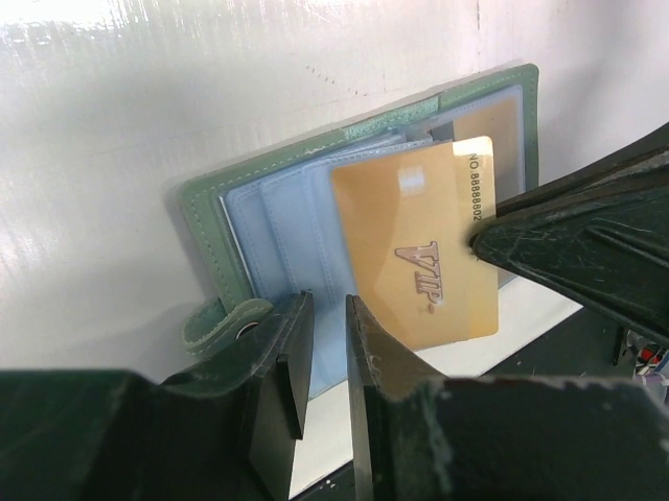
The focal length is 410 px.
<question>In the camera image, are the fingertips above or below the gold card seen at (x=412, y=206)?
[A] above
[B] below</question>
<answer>B</answer>
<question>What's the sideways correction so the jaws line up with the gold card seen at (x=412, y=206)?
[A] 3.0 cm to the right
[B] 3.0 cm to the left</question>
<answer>A</answer>
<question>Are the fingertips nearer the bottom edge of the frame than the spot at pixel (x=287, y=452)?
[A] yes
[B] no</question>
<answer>B</answer>
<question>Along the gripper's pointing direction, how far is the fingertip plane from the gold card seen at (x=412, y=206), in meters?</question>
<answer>0.022 m</answer>
